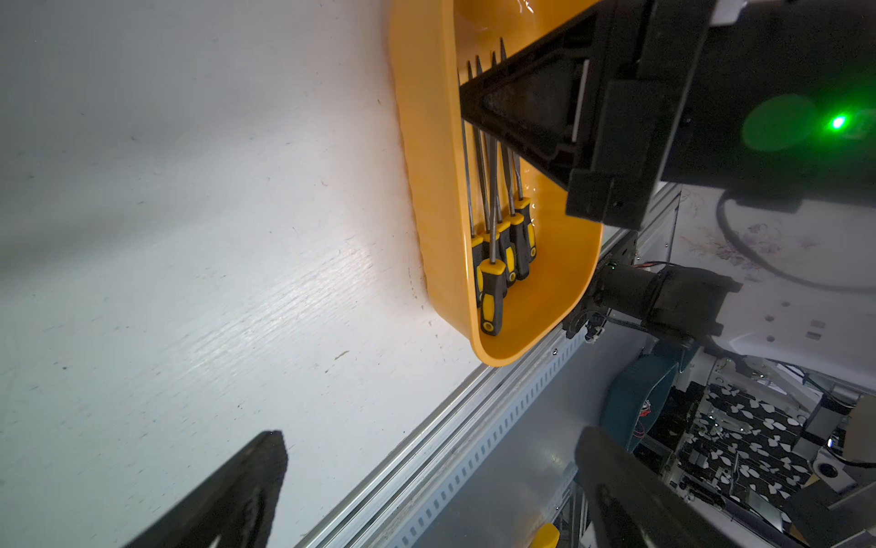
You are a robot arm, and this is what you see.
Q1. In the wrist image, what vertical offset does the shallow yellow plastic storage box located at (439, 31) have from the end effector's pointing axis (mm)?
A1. 114 millimeters up.

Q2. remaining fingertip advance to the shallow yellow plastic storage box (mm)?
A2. About 97 millimeters.

